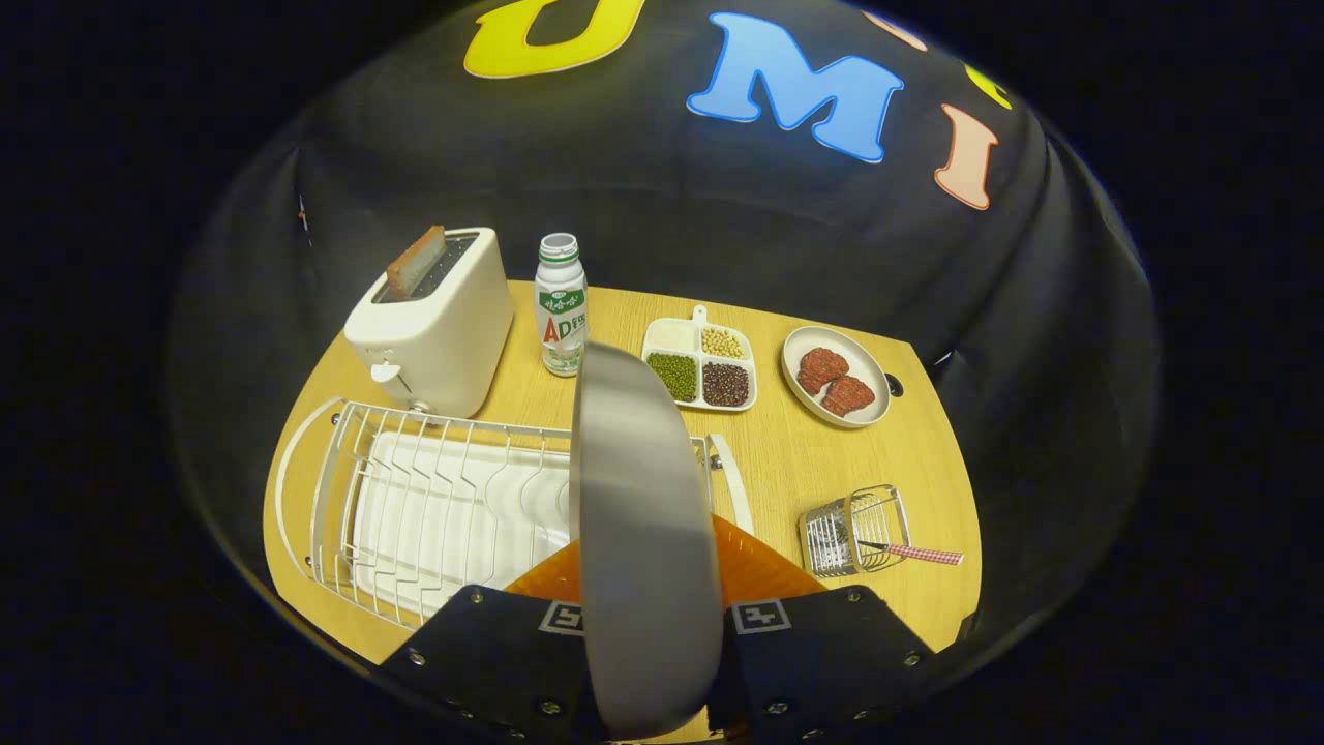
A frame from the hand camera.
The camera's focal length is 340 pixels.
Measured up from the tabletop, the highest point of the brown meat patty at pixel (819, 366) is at 2.0 cm.
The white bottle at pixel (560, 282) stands 19.4 cm high.
